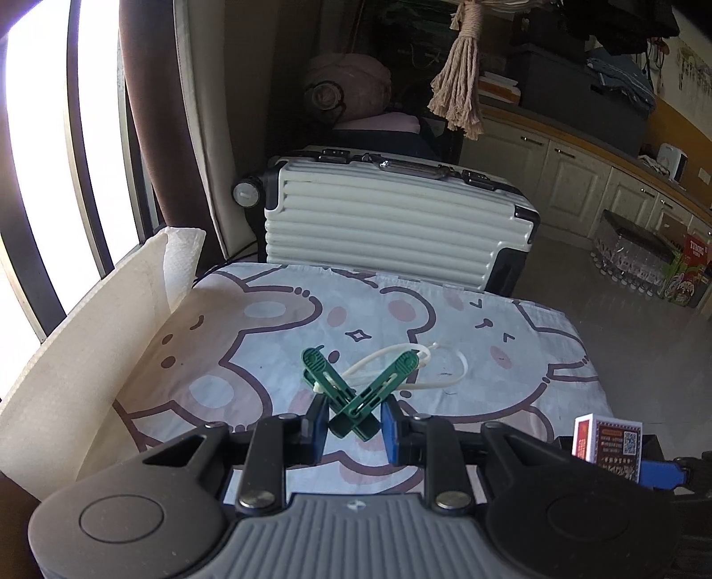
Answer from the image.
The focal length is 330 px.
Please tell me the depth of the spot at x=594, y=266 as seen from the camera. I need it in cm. 117.7 centimeters
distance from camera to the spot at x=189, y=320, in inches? 18.7 inches
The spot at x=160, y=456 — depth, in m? 0.073 meters
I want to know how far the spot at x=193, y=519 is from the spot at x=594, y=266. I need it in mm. 1588 millimeters
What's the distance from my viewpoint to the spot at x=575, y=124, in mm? 981 millimeters
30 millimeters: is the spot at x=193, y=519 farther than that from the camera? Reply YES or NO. YES
